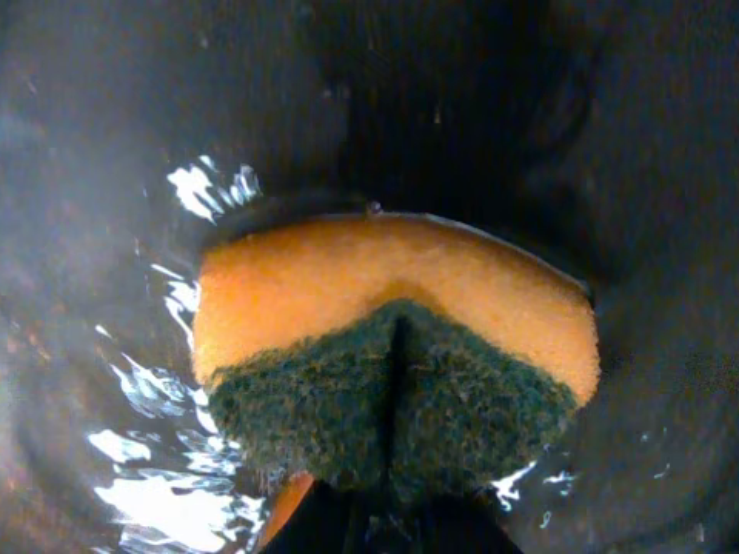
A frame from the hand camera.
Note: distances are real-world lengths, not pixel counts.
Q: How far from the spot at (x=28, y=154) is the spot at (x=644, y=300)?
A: 9.7 cm
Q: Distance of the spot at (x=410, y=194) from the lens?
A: 7.4 cm
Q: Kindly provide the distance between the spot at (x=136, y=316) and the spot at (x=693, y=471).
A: 10.5 cm
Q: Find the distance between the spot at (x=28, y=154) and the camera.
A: 7.6 cm
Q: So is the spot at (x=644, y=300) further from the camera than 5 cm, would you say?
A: yes
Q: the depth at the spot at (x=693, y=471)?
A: 9.0 cm
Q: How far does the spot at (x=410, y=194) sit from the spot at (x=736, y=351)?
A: 6.1 cm
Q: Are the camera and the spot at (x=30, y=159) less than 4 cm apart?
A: no
